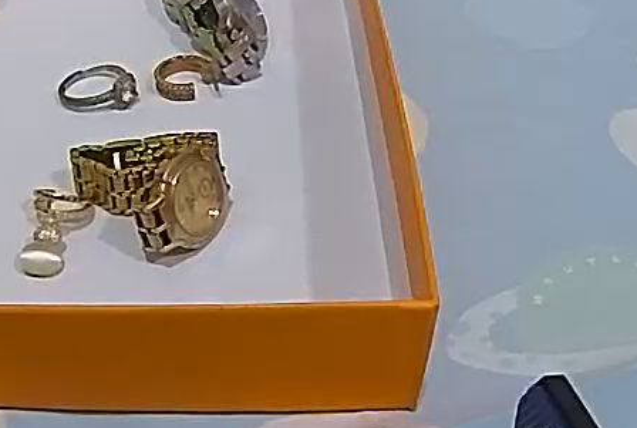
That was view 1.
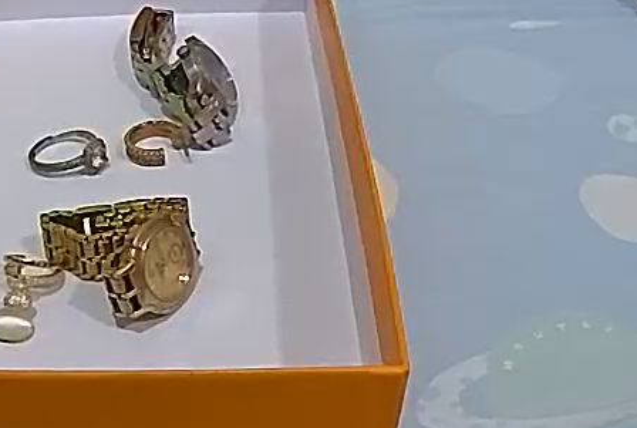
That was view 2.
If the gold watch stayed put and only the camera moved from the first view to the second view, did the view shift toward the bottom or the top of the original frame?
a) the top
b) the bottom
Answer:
a
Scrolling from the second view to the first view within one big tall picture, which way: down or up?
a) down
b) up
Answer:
a
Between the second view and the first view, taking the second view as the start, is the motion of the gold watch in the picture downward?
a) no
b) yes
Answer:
a
